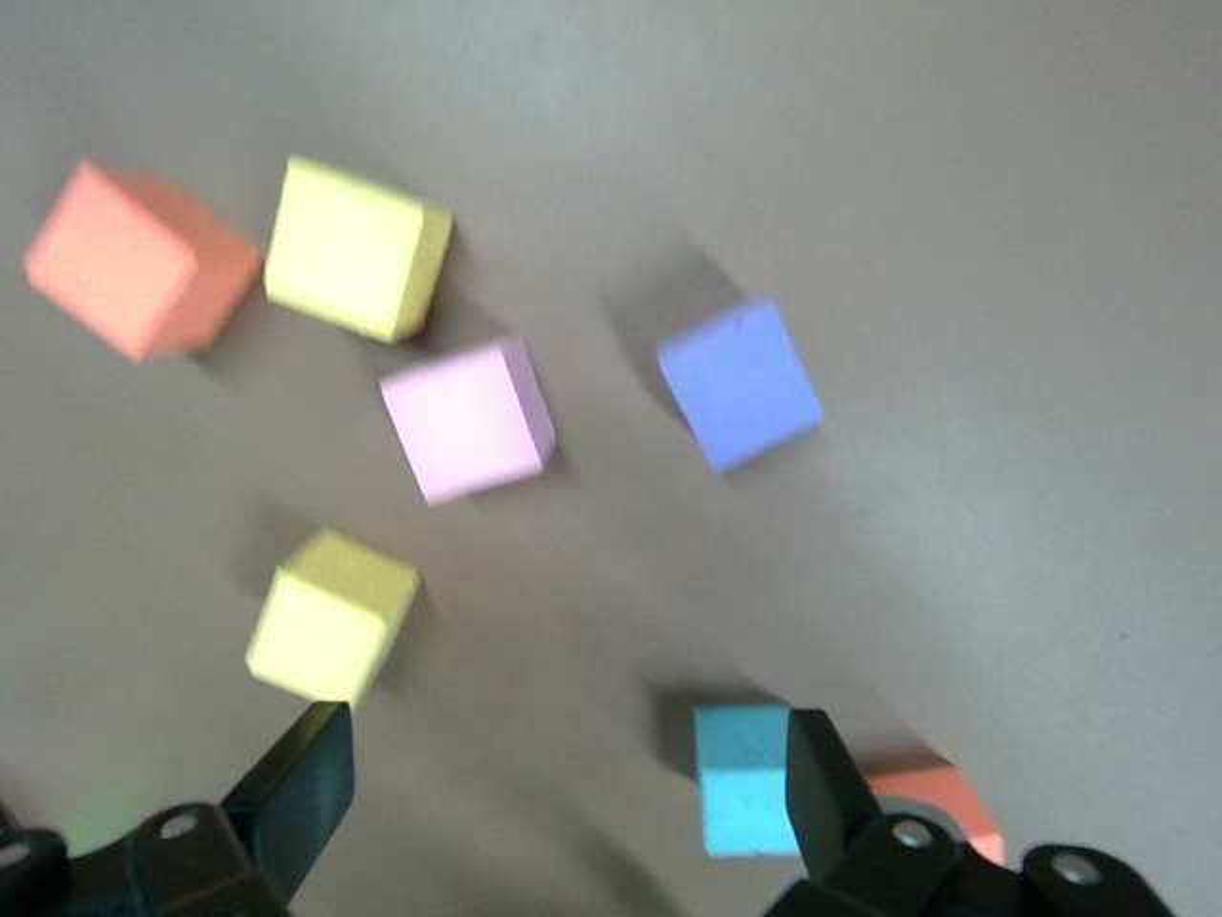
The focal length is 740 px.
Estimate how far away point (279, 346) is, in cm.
40.5
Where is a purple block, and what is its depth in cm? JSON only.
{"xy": [468, 411], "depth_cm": 35.3}
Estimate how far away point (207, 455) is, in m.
0.424
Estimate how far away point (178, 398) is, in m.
0.414
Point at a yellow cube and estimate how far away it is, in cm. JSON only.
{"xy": [358, 247], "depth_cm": 33.2}
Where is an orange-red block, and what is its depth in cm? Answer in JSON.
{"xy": [128, 253], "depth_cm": 33.2}
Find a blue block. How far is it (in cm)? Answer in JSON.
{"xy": [736, 377], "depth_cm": 34.4}
